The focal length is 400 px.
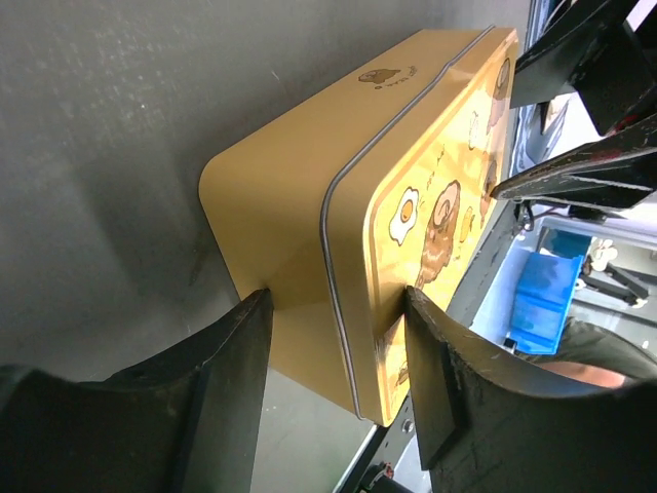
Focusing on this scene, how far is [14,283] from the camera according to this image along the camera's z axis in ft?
0.313

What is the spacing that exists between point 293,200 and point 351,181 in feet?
0.054

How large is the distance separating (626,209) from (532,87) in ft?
0.309

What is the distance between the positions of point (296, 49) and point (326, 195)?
0.265 ft

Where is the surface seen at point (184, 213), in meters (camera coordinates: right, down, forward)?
(-0.049, -0.011, 0.130)

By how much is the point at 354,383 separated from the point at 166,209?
0.086 meters

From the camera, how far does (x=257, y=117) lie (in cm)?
14.5

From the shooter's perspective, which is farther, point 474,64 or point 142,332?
point 474,64

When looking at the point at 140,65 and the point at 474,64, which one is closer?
the point at 140,65

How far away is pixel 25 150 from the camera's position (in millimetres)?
90

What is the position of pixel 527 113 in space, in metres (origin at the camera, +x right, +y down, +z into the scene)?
(0.255, -0.176, 0.524)

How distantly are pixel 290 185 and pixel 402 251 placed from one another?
0.140 ft

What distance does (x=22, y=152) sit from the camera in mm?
90

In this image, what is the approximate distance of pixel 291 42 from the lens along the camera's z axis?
0.149 meters

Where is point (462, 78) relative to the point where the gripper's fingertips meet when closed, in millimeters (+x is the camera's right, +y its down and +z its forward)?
(49, -85, 6)

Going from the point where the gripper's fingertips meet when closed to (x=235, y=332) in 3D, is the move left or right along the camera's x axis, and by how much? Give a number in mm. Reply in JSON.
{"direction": "left", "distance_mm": 26}

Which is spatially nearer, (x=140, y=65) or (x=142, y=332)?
(x=140, y=65)

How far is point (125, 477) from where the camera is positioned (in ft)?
0.183

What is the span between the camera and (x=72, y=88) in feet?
0.310

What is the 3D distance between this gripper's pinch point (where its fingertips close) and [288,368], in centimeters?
4.3

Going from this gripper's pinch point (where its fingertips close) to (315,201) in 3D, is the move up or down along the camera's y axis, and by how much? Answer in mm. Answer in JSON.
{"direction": "up", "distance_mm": 31}

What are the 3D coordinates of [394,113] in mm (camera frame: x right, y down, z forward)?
(21, -45, 135)

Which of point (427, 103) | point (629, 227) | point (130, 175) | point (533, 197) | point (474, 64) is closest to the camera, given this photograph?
point (130, 175)

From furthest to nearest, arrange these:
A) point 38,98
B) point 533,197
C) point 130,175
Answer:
point 533,197 → point 130,175 → point 38,98

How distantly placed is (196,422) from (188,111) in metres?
0.090

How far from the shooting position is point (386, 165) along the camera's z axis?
0.353ft

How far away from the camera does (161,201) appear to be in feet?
0.401
